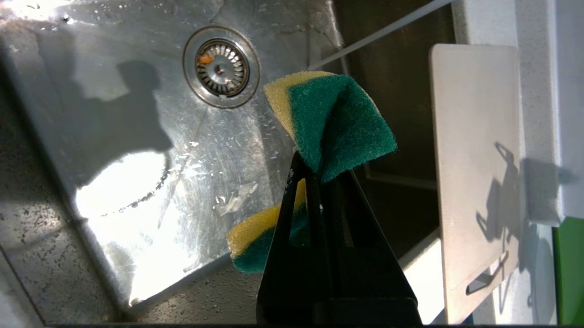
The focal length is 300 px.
Q1. Checking: how far is the spot at [171, 188] from my camera right now?
A1. 40.2 centimeters

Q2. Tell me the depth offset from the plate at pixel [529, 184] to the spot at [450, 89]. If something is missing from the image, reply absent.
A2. absent

Q3. how far away is the yellow-and-green sponge at pixel [337, 119] from the camera in this shot
If something is missing from the image, reply absent.
A3. 11.2 centimeters

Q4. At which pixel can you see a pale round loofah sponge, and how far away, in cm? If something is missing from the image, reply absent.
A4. absent

